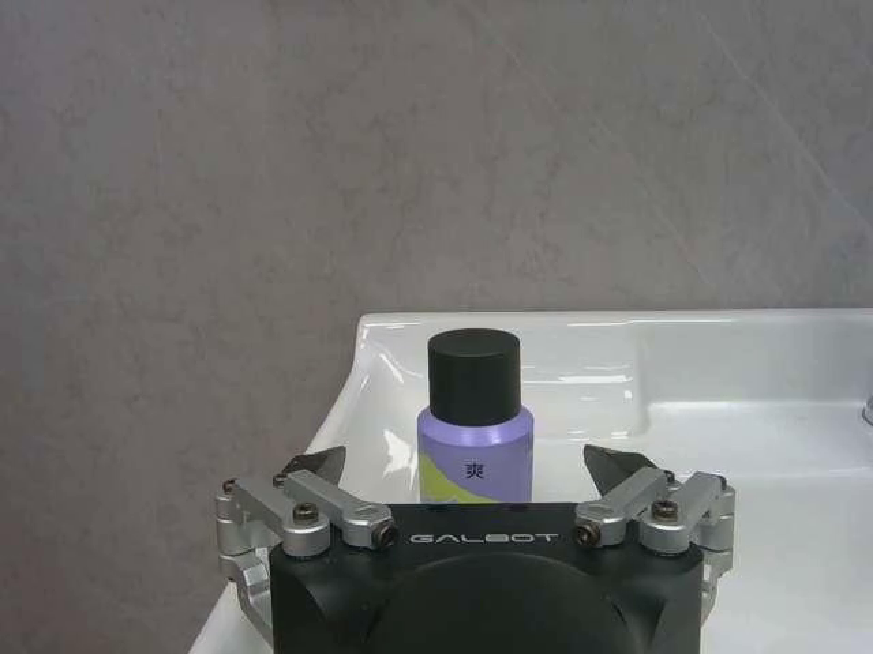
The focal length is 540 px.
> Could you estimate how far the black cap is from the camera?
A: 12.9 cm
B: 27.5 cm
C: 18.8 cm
C
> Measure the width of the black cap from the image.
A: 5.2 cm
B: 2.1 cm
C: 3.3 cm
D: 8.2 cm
C
